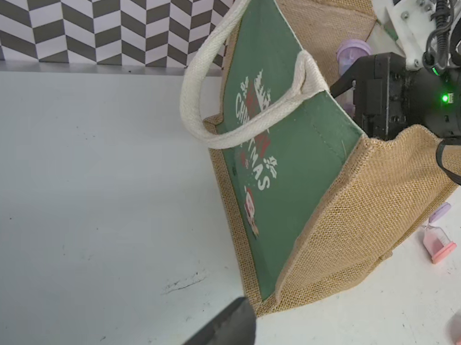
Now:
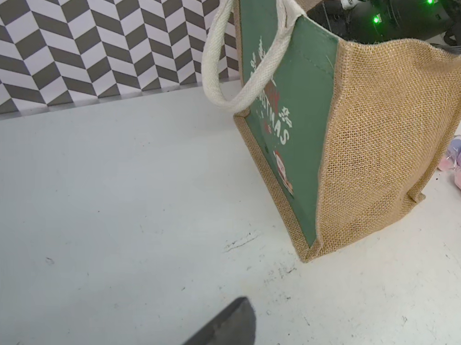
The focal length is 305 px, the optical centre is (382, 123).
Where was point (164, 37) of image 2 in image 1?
[140, 14]
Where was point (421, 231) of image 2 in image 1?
[381, 293]
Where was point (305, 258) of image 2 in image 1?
[255, 313]
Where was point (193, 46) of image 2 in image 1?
[172, 29]
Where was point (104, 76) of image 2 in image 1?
[54, 40]
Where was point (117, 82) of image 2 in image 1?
[68, 49]
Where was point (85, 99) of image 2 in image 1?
[21, 60]
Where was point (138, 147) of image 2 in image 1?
[80, 140]
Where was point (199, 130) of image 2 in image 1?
[159, 131]
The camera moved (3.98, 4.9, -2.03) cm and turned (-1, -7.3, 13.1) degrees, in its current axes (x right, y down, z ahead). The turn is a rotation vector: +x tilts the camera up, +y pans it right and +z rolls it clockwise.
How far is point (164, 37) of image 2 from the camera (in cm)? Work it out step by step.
Match in image 1: (140, 14)
Lens distortion: small, but non-square pixels can throw off triangulation
Depth by eye ≈ 43.9 cm
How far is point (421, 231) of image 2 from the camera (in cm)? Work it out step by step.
Match in image 1: (381, 293)
Lens distortion: small, but non-square pixels can throw off triangulation
Depth by eye ≈ 38.9 cm
